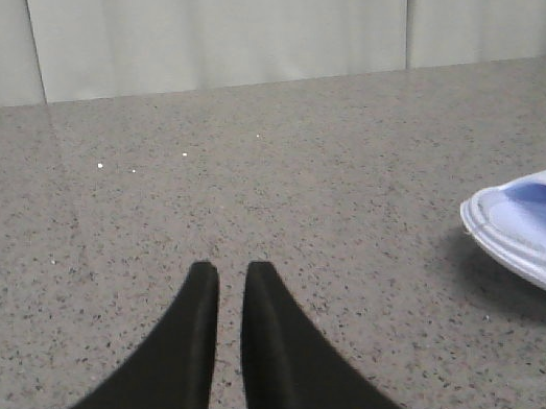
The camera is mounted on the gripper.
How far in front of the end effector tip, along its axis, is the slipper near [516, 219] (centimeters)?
That'd be 12.7 centimeters.

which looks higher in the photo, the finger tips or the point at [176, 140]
The point at [176, 140] is higher in the photo.

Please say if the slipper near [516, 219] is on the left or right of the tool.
My answer: right.

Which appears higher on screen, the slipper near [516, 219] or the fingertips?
The slipper near [516, 219] is higher in the shot.

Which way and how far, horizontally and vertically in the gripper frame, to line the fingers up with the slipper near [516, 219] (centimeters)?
Go 14.1 centimeters right and 4.8 centimeters down.

